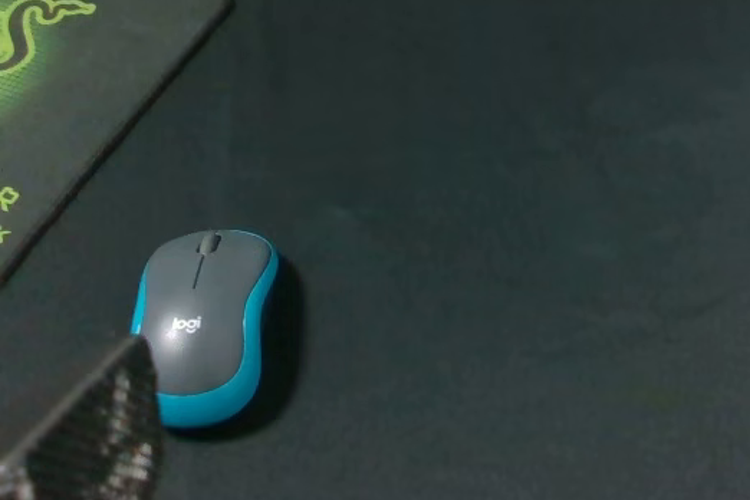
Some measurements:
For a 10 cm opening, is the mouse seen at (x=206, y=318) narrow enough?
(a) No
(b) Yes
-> b
